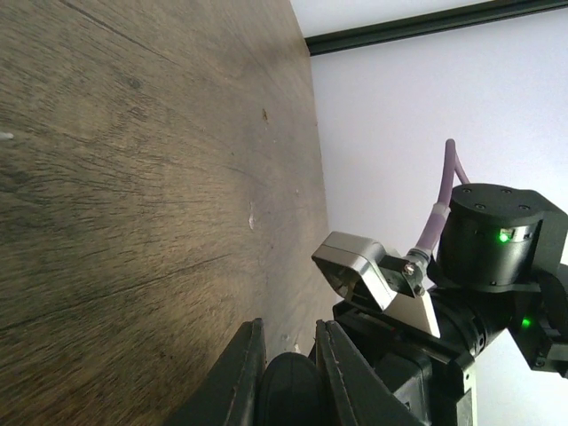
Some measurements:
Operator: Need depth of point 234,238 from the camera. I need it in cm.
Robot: 18.2
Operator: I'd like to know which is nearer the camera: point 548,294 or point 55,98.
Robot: point 55,98
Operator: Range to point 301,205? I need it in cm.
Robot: 40.5
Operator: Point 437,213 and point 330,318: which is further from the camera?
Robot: point 330,318
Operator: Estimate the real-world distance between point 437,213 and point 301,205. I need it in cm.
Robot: 21.4
